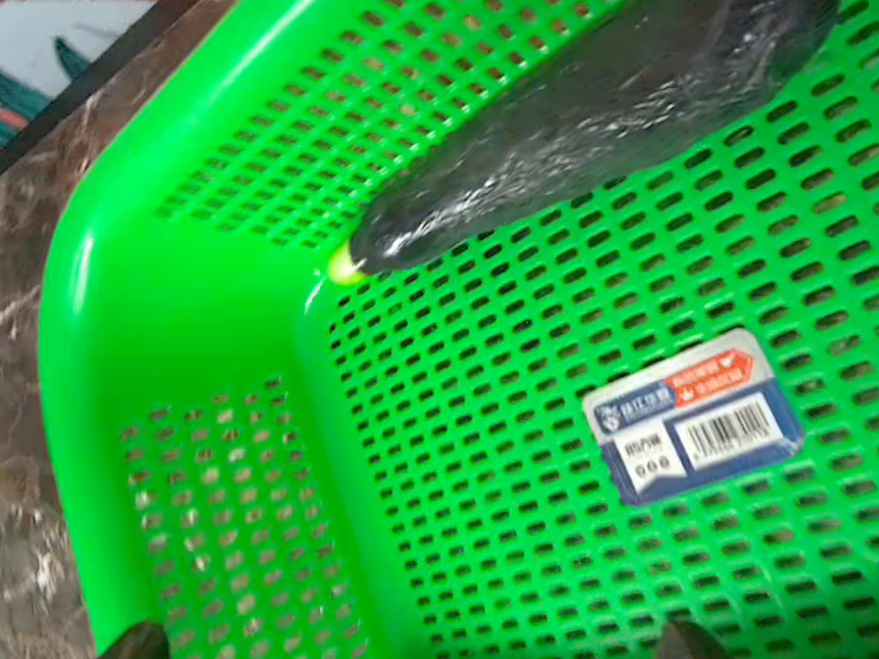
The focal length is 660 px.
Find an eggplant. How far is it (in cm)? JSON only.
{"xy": [698, 51], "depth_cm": 16.0}
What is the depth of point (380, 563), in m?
0.26
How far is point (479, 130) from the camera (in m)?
0.20
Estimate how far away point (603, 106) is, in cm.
17.5
